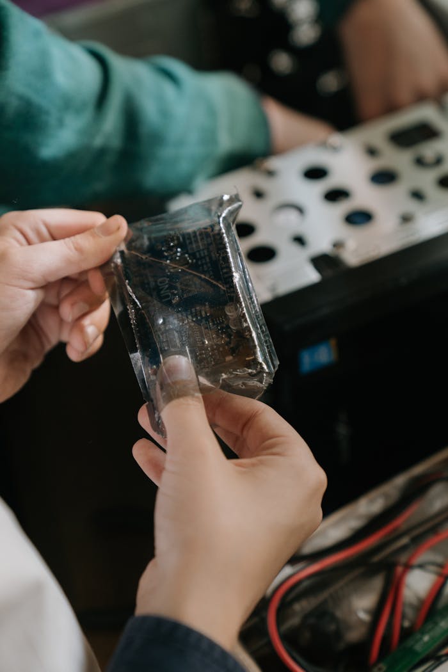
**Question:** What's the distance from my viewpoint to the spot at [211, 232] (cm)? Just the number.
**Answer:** 45.0

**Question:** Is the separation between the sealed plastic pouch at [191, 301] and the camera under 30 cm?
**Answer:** no

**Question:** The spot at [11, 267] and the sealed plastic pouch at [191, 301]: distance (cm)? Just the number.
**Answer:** 9.9

